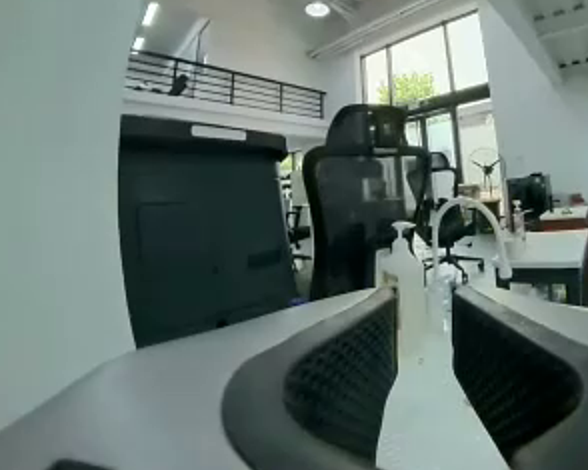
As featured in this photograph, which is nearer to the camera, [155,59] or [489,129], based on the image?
[489,129]

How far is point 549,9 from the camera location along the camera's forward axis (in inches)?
68.79

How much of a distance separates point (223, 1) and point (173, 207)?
21.729ft

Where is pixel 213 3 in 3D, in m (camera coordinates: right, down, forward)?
(-2.010, -4.360, 5.290)

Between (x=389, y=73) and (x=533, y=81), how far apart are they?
131.85 inches

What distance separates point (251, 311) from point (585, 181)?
17.180ft

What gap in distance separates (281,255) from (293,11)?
738.3 centimetres

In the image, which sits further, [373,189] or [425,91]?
[425,91]

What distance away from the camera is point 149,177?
67.3 cm

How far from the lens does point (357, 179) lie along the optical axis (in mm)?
1044

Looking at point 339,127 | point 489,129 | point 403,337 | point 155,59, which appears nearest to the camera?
point 403,337

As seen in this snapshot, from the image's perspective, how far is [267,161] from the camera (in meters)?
0.864

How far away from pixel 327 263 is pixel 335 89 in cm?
681.6

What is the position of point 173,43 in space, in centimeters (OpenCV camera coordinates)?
(-263.7, -345.5, 547.3)

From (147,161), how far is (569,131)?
544.9 centimetres

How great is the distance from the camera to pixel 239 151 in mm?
767

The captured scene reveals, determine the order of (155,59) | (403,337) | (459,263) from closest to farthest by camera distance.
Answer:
(403,337)
(459,263)
(155,59)

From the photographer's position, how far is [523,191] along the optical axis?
3.616 meters

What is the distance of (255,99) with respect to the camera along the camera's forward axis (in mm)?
6076

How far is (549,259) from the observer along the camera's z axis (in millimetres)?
1049

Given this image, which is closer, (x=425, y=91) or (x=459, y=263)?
(x=459, y=263)

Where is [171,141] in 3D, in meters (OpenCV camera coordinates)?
(-0.262, -0.178, 0.644)

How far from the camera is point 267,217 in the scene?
2.862 feet
